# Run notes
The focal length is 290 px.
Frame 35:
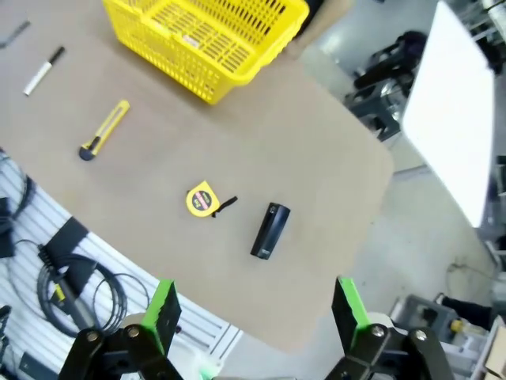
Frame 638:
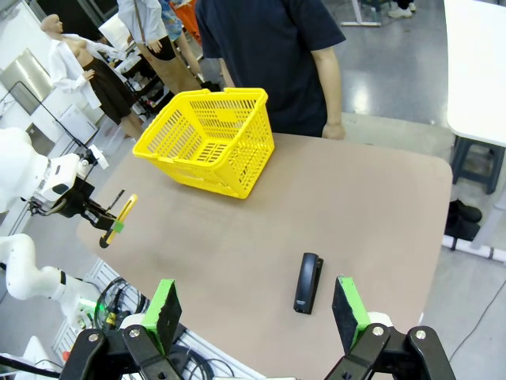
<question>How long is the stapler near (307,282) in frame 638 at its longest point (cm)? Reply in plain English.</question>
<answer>The object referred to as the stapler near (307,282) in frame 638 is roughly 12cm long.</answer>
